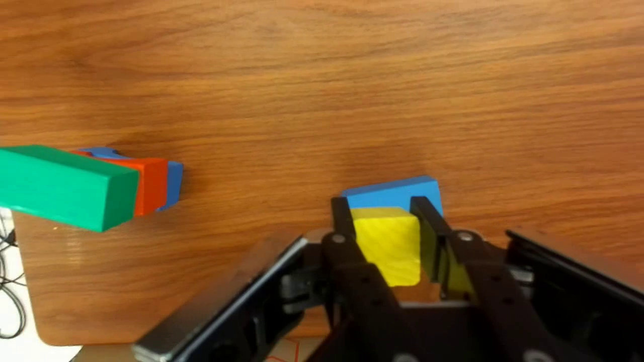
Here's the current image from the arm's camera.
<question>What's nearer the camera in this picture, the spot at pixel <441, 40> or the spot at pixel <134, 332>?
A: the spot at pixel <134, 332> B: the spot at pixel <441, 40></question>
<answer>B</answer>
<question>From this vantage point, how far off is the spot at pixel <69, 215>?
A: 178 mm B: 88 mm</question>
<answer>A</answer>
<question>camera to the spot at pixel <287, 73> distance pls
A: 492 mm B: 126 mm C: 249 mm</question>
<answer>C</answer>
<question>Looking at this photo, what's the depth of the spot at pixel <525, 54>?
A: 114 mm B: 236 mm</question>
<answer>B</answer>
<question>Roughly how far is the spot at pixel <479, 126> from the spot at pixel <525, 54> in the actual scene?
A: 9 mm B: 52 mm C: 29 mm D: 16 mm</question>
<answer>B</answer>
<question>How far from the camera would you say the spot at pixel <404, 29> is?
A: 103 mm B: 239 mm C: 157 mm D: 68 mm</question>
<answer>B</answer>
